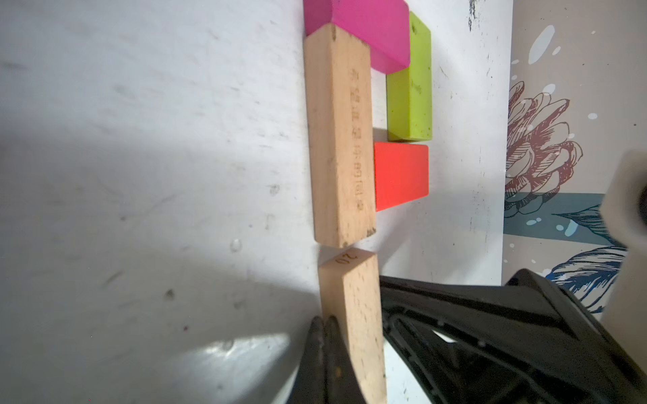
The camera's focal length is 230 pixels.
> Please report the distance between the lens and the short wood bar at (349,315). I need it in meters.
Roughly 0.091 m from the viewpoint.
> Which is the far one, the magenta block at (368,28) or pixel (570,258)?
Pixel (570,258) is further.
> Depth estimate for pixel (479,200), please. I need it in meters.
Pixel (479,200) sits about 0.305 m away.
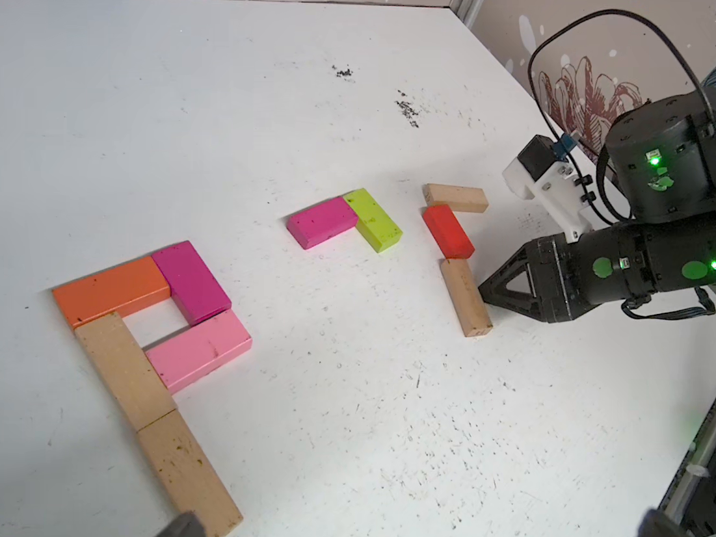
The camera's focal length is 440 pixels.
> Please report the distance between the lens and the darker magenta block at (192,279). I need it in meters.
Roughly 0.337 m from the viewpoint.
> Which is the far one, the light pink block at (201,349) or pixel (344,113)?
Pixel (344,113) is further.
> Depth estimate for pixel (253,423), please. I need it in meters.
Pixel (253,423) sits about 0.306 m away.
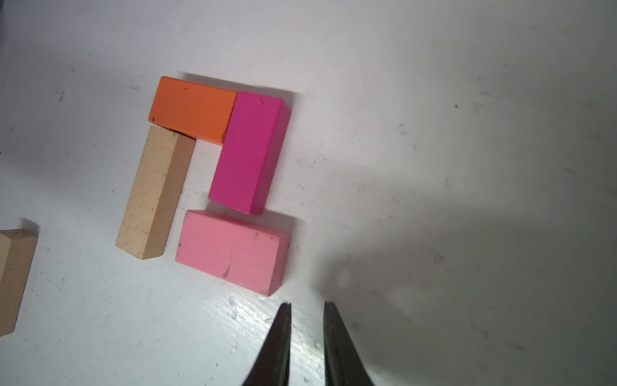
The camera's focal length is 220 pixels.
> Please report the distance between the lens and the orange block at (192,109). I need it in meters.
Roughly 0.130 m from the viewpoint.
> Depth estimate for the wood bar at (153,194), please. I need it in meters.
The wood bar at (153,194) sits about 0.132 m away.
